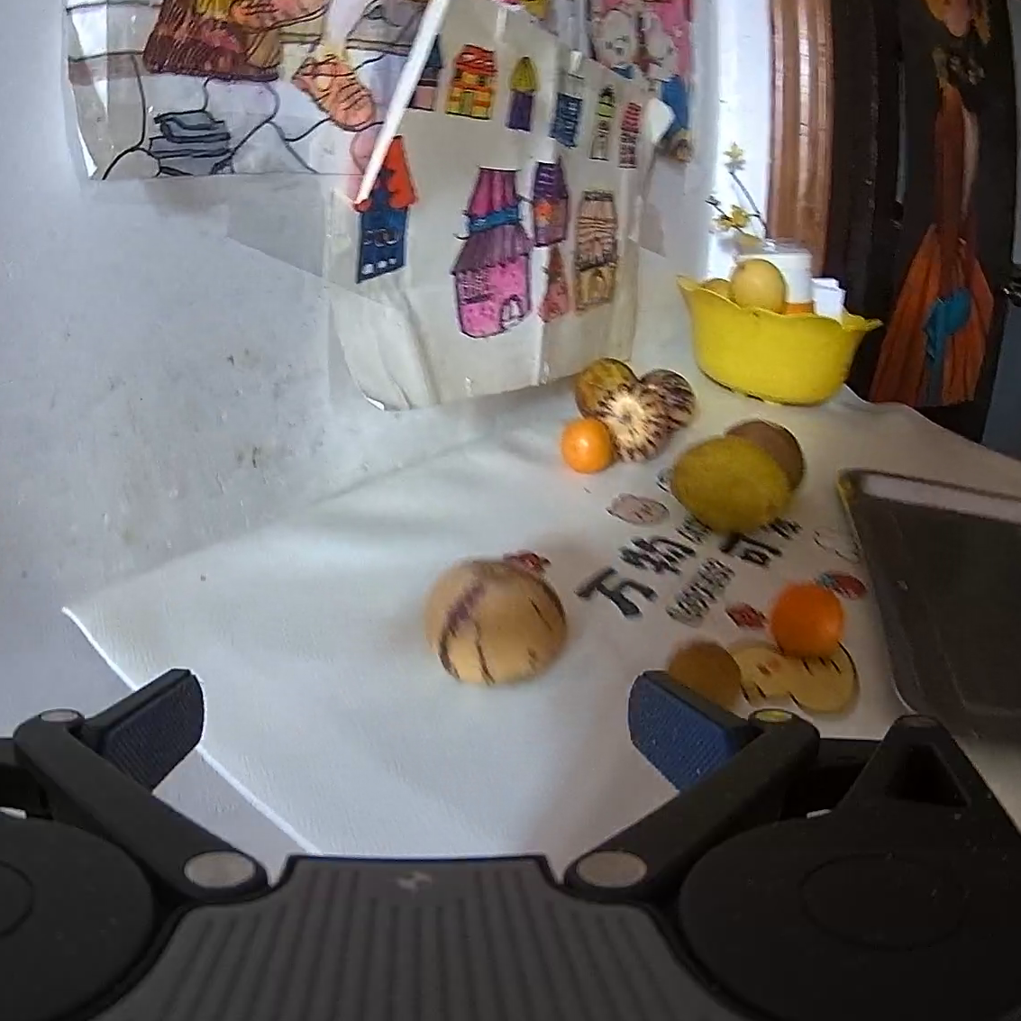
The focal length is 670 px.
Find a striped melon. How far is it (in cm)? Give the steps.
Position in the image: (496, 622)
Edge pixels: (422, 627), (566, 616)
Size in the image = sqrt((566 - 422)^2 + (627 - 616)^2) = 144 px
Real size: about 5.1 cm
Depth = focal length * real size / size in the image = 670 * 5.1 / 144 = 23.7 cm
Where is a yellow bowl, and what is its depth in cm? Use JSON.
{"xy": [770, 359], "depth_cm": 55.0}
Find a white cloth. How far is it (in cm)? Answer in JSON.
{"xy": [338, 611], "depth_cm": 27.5}
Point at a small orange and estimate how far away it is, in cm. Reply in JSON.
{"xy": [806, 617], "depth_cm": 24.2}
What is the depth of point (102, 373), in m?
0.25
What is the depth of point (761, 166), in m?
0.62
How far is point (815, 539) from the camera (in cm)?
34.6
